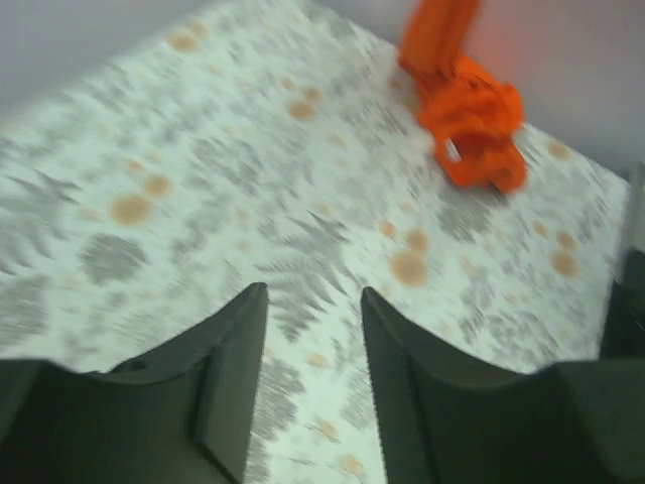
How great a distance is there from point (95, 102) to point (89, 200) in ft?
0.49

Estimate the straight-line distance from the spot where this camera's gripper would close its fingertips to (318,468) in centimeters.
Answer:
25.8

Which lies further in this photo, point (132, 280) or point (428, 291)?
point (428, 291)

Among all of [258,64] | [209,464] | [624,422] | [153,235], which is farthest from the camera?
[258,64]

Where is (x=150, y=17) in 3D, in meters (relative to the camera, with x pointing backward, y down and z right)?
(-0.571, -0.333, -0.240)

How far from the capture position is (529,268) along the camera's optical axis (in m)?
0.49

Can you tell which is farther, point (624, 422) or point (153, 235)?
point (153, 235)

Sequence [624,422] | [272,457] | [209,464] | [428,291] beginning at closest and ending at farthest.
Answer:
[624,422]
[209,464]
[272,457]
[428,291]

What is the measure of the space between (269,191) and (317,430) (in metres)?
0.26

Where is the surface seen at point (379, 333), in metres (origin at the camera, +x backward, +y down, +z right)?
(-0.100, 0.022, 0.016)

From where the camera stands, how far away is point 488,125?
0.53m

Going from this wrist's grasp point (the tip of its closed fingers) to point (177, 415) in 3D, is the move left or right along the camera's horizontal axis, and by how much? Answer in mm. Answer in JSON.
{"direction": "left", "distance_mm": 18}

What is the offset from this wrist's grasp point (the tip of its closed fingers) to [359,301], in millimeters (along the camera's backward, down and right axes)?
(-274, 42, 49)

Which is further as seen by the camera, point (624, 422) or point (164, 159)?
point (164, 159)

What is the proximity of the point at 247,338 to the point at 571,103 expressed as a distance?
2.330 ft

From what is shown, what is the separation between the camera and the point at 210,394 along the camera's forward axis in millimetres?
71

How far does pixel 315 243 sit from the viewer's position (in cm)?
44.8

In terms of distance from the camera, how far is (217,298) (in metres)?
0.40

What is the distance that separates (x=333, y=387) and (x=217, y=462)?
31.4cm

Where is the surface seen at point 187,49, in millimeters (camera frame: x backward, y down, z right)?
(-563, -281, -182)

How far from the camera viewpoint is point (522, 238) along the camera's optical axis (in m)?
0.51

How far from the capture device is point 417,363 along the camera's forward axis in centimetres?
7.6

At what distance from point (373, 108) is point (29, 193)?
445 mm

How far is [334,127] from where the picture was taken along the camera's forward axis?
0.54 meters

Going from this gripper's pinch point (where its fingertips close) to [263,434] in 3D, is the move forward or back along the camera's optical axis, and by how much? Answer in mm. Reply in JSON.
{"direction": "forward", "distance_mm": 195}

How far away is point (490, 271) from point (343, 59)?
0.39 meters

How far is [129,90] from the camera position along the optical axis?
505 millimetres
